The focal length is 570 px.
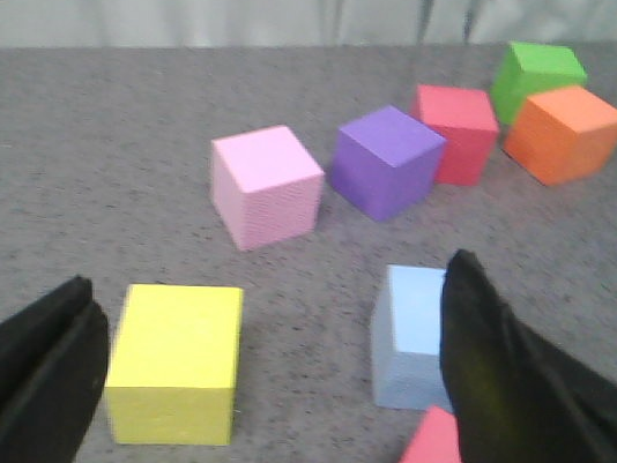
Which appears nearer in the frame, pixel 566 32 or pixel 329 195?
pixel 329 195

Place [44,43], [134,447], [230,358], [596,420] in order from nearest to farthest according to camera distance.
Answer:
1. [596,420]
2. [230,358]
3. [134,447]
4. [44,43]

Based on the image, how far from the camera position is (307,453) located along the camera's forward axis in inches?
12.50

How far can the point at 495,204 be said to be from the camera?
477 millimetres

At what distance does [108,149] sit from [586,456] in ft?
1.537

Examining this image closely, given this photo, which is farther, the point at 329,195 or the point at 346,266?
the point at 329,195

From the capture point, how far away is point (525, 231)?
45.7 cm

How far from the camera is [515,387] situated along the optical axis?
8.8 cm

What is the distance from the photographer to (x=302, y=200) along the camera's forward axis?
15.87 inches

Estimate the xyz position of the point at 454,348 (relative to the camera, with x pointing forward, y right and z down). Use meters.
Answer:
(0.108, 0.027, 0.021)

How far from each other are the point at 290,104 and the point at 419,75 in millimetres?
163

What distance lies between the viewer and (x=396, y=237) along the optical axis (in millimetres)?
439

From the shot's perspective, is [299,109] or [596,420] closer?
[596,420]

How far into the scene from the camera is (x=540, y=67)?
1.741 ft

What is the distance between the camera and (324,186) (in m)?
0.473

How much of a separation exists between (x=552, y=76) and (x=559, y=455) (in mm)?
517

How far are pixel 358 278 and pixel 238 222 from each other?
0.094 metres

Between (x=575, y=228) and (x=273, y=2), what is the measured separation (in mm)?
383

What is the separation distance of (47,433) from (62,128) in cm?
46.4

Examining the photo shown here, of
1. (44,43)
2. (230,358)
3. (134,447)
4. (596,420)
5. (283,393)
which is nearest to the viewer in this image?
(596,420)

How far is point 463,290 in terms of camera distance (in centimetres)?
10.5

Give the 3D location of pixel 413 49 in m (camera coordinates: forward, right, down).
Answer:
(0.669, 0.124, -0.217)

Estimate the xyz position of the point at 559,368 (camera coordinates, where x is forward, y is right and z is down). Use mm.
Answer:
(82, 35, 19)
